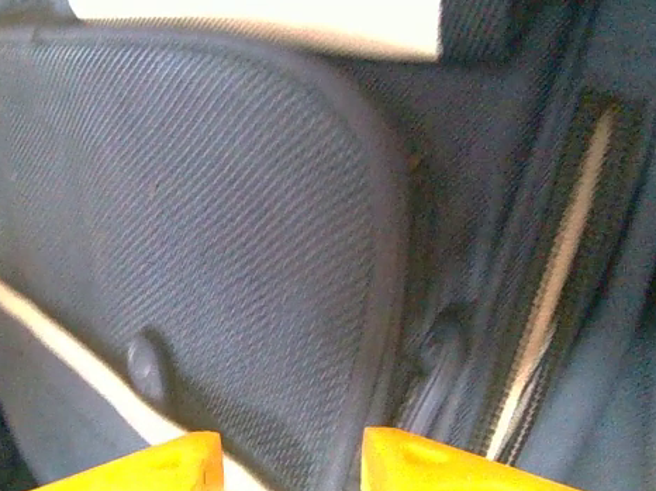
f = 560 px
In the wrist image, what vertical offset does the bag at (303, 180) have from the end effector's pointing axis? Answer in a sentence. In the end effector frame, the vertical misalignment between the approach axis and the bag is 35 millimeters up.
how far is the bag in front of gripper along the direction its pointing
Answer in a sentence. Depth-wise, along the approach, the bag lies in front of the fingers by 41 millimeters.
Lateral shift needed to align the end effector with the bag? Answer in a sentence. Centering the tool tip on the bag calls for a sideways translation of 3 millimeters right.
